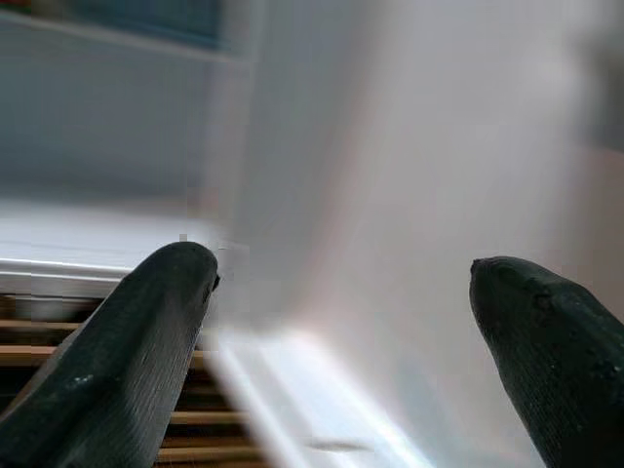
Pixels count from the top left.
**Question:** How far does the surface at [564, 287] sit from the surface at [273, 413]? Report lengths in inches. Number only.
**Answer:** 6.4

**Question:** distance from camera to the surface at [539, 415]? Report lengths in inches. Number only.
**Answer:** 2.9

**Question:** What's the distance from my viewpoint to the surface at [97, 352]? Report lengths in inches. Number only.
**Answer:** 2.3

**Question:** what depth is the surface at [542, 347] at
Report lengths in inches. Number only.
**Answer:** 2.8

